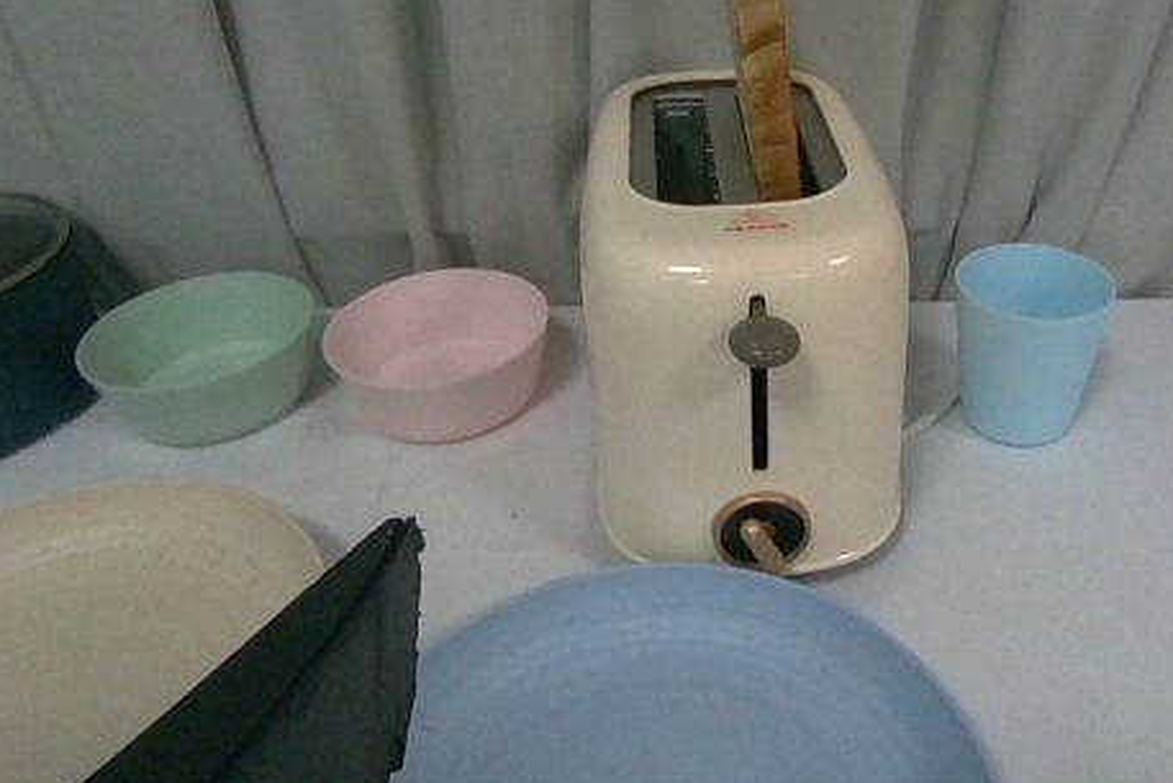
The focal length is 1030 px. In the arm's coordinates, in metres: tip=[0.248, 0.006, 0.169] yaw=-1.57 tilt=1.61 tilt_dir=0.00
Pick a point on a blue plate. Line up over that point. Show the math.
Blue plate: at (686, 745)
Where the gripper would land: below the picture
Gap right in the picture ≈ -0.025 m
Gap up in the picture ≈ 0.169 m
Picture right, in the arm's axes = (cos(yaw), sin(yaw)) = (cos(-1.57), sin(-1.57)) = (0.001, -1.000)
Picture up, in the arm's axes = (-sin(yaw), cos(yaw)) = (1.000, 0.001)
Move = gap right * picture right + gap up * picture up = -0.025 * (0.001, -1.000) + 0.169 * (1.000, 0.001) = (0.169, 0.025) m
Goal = tip + move = (0.248, 0.006) + (0.169, 0.025) = (0.417, 0.031) m
Distance to move = sqrt(0.169^2 + 0.025^2) = 0.171 m
Lined up to begin with (within 0.02 m)? 0.171 >= 0.02, so no
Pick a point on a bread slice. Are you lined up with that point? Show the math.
Bread slice: at (761, 55)
Where the gripper would land: below the picture
Gap right in the picture ≈ 0.009 m
Gap up in the picture ≈ 0.328 m
Picture right, in the arm's axes = (cos(yaw), sin(yaw)) = (cos(-1.57), sin(-1.57)) = (0.001, -1.000)
Picture up, in the arm's axes = (-sin(yaw), cos(yaw)) = (1.000, 0.001)
Move = gap right * picture right + gap up * picture up = 0.009 * (0.001, -1.000) + 0.328 * (1.000, 0.001) = (0.328, -0.009) m
Goal = tip + move = (0.248, 0.006) + (0.328, -0.009) = (0.576, -0.003) m
Distance to move = sqrt(0.328^2 + (-0.009)^2) = 0.328 m
Lined up (within 0.02 m)? 0.328 >= 0.02, so no
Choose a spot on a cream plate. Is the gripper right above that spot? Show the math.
Cream plate: at (70, 617)
Where the gripper would land: below the picture
Gap right in the picture ≈ -0.284 m
Gap up in the picture ≈ 0.233 m
Picture right, in the arm's axes = (cos(yaw), sin(yaw)) = (cos(-1.57), sin(-1.57)) = (0.001, -1.000)
Picture up, in the arm's axes = (-sin(yaw), cos(yaw)) = (1.000, 0.001)
Move = gap right * picture right + gap up * picture up = -0.284 * (0.001, -1.000) + 0.233 * (1.000, 0.001) = (0.233, 0.284) m
Goal = tip + move = (0.248, 0.006) + (0.233, 0.284) = (0.481, 0.290) m
Distance to move = sqrt(0.233^2 + 0.284^2) = 0.367 m
Lined up (within 0.02 m)? 0.367 >= 0.02, so no
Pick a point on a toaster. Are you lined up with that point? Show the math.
Toaster: at (666, 311)
Where the gripper would land: below the picture
Gap right in the picture ≈ -0.028 m
Gap up in the picture ≈ 0.243 m
Picture right, in the arm's axes = (cos(yaw), sin(yaw)) = (cos(-1.57), sin(-1.57)) = (0.001, -1.000)
Picture up, in the arm's axes = (-sin(yaw), cos(yaw)) = (1.000, 0.001)
Move = gap right * picture right + gap up * picture up = -0.028 * (0.001, -1.000) + 0.243 * (1.000, 0.001) = (0.243, 0.028) m
Goal = tip + move = (0.248, 0.006) + (0.243, 0.028) = (0.491, 0.034) m
Distance to move = sqrt(0.243^2 + 0.028^2) = 0.245 m
Lined up (within 0.02 m)? 0.245 >= 0.02, so no
